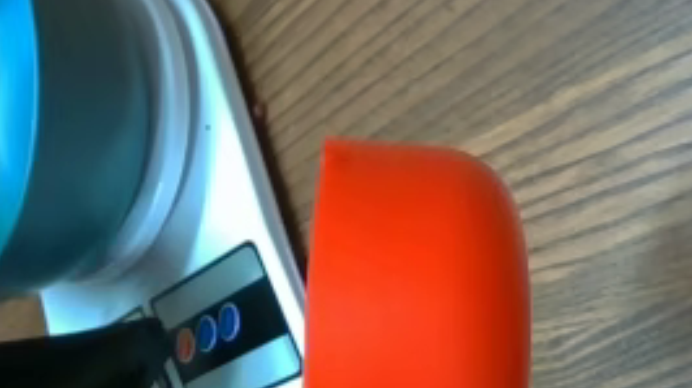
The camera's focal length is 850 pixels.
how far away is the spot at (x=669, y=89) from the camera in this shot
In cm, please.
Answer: About 25.4 centimeters.
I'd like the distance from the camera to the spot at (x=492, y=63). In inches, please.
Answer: Maybe 11.4 inches.
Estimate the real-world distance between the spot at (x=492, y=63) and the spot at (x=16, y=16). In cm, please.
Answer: approx 21.9 centimeters
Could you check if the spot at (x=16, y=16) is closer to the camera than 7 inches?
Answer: No
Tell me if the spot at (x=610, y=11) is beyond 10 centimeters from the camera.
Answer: Yes
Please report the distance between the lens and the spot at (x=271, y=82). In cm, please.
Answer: About 35.1 centimeters.
